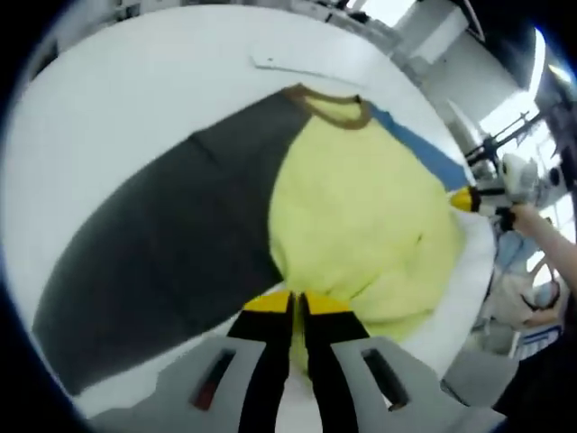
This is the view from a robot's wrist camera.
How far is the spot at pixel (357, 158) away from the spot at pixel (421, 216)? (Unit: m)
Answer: 0.123 metres
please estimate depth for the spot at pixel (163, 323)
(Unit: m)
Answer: 0.089 metres
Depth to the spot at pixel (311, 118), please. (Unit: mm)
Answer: 200 millimetres
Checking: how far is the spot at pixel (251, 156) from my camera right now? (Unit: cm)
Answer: 15.7 centimetres
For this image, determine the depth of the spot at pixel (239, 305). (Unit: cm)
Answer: 11.5 centimetres
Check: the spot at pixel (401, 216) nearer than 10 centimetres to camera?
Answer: no
